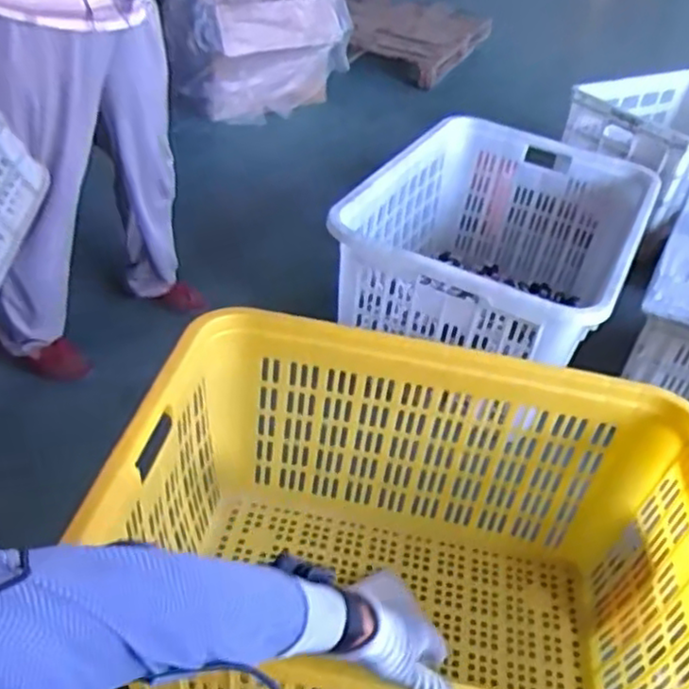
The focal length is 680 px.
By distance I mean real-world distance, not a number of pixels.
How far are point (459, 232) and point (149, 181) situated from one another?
1013 mm

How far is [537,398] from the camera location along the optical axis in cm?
114.6

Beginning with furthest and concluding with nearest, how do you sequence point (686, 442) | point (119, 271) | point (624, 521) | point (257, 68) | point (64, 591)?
point (257, 68) > point (119, 271) > point (624, 521) > point (686, 442) > point (64, 591)

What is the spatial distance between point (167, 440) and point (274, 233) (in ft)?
5.077

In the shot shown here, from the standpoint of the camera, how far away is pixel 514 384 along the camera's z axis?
1.139 m

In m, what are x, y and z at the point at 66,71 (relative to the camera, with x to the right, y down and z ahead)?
(-0.457, -0.445, 1.177)

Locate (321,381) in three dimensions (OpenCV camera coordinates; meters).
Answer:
(-0.040, 0.066, 1.177)

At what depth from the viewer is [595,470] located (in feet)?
3.926

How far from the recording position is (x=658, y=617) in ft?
3.274

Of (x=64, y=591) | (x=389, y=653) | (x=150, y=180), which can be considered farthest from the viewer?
(x=150, y=180)

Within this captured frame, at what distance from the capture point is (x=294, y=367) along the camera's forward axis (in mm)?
1164

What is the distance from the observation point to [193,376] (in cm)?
105.8

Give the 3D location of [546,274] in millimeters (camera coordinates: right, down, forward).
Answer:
(614, -209, 2107)

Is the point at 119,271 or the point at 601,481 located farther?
the point at 119,271

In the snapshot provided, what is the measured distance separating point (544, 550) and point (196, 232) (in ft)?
5.214

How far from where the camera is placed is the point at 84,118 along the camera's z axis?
1.235m

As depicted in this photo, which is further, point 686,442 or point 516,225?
point 516,225

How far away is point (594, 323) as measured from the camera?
1.302 m

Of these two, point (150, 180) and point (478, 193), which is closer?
point (150, 180)

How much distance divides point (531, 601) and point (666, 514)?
0.307 metres

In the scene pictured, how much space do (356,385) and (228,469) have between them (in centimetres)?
31.2

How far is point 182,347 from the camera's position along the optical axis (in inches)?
40.10

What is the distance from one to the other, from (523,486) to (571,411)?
0.194m
